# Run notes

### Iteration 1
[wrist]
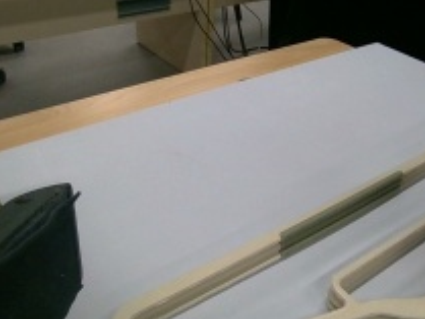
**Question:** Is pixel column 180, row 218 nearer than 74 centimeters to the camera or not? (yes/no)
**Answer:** Yes.

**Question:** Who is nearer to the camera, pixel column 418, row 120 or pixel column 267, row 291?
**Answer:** pixel column 267, row 291

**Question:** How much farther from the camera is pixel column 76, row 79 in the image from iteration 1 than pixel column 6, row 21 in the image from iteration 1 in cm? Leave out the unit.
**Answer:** 50.3


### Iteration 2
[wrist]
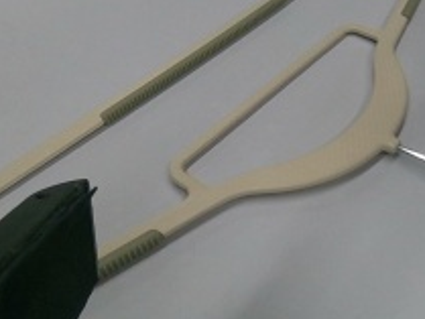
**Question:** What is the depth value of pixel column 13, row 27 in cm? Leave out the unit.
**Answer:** 29.4


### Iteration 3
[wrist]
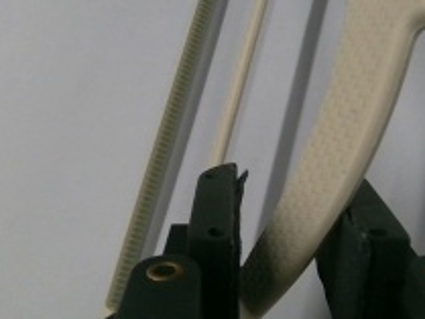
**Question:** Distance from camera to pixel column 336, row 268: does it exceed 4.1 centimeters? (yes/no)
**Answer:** Yes.

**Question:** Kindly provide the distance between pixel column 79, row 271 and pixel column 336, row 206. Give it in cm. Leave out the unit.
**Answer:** 14.7

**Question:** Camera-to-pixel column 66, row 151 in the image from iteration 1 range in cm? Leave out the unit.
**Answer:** 43.6

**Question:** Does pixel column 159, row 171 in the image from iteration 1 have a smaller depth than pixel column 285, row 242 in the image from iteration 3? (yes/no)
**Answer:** No.

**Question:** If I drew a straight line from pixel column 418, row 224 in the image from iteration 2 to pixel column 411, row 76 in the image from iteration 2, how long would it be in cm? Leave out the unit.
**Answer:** 9.7

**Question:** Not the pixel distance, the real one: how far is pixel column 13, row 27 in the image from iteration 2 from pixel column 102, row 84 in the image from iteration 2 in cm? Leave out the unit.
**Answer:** 9.3

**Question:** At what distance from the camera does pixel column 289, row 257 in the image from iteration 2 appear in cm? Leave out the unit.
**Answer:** 16.9

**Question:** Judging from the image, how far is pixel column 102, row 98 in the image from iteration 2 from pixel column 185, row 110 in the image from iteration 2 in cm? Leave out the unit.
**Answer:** 4.7

